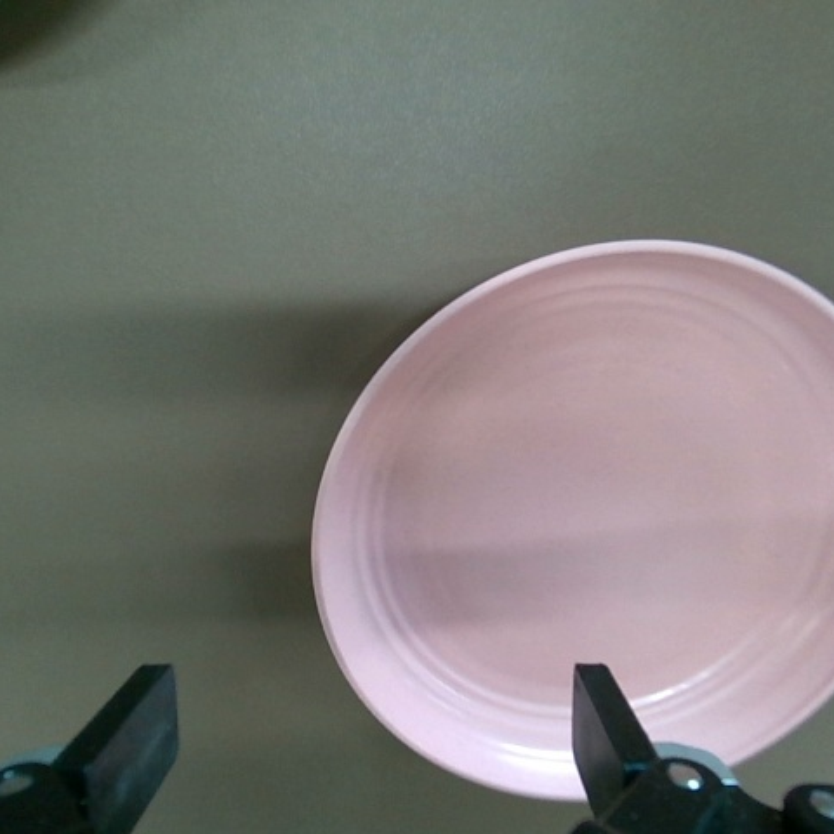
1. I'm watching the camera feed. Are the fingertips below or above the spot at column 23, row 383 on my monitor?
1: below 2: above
1
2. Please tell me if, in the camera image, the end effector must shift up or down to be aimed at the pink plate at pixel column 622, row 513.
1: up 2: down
1
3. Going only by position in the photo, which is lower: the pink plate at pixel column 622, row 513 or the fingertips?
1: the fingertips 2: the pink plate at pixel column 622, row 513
1
